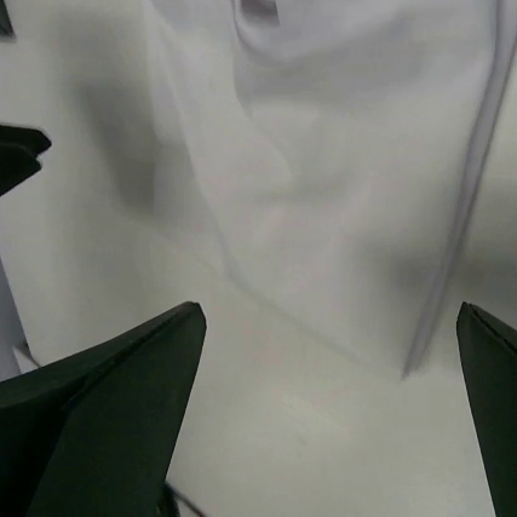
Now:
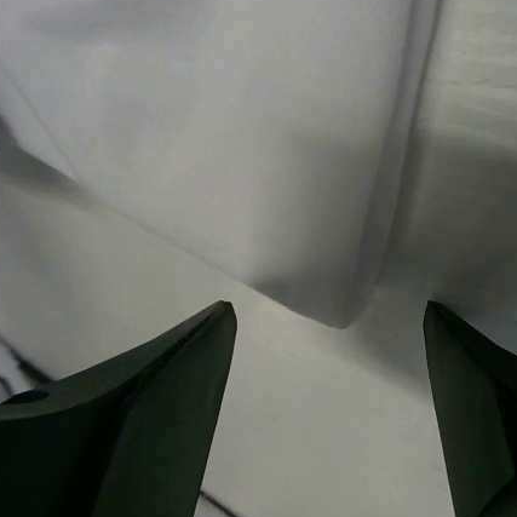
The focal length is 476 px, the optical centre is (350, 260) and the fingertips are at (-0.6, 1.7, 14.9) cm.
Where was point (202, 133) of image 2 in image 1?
[328, 259]
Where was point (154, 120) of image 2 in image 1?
[300, 251]
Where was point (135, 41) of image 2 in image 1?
[294, 205]
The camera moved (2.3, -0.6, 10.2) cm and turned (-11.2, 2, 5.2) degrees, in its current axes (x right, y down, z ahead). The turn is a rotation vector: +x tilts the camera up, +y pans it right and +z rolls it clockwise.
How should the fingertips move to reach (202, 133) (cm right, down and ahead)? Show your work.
In image 1: (328, 259)
Lens distortion: small
Without the rotation = (328, 259) rotated by (11.2, -2, -5.2) degrees = (306, 168)
Disparity in x = 306 - 202 = 104 px
Pixels from centre = 306 - 350 = -44 px
Depth = (focal length * move right - pixels from centre * move ahead) / disparity = (476 * 2.3 - (-44) * 10.2) / 104 = (1094.8 - (-448.8)) / 104 = 1543.6 / 104 = 14.8 cm
Right of the camera = (x - centre x) * depth / focal length = (202 - 350) * 14.8 / 476 = -4.6 cm
Down from the camera = (y - centre y) * depth / focal length = (133 - 260) * 14.8 / 476 = -3.9 cm
From the fingertips = (right, down, depth) - fingertips = (-4.6, -3.9, 14.8) - (-0.6, 1.7, 14.9) = (-4.0, -5.6, -0.1) cm
If I closed now, would that point be between the fingertips? no
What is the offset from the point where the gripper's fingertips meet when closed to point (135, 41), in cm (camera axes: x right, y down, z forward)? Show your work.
In image 1: (294, 205)
Lens distortion: small
Without the rotation = (294, 205) rotated by (11.2, -2, -5.2) degrees = (265, 113)
Disparity in x = 265 - 135 = 130 px
Pixels from centre = 265 - 350 = -85 px
Depth = (focal length * move right - pixels from centre * move ahead) / disparity = (476 * 2.3 - (-85) * 10.2) / 130 = (1094.8 - (-867)) / 130 = 1961.8 / 130 = 15.1 cm
Right of the camera = (x - centre x) * depth / focal length = (135 - 350) * 15.1 / 476 = -6.8 cm
Down from the camera = (y - centre y) * depth / focal length = (41 - 260) * 15.1 / 476 = -6.9 cm
From the fingertips = (right, down, depth) - fingertips = (-6.8, -6.9, 15.1) - (-0.6, 1.7, 14.9) = (-6.2, -8.6, 0.2) cm
If I closed now, would that point be between the fingertips? no
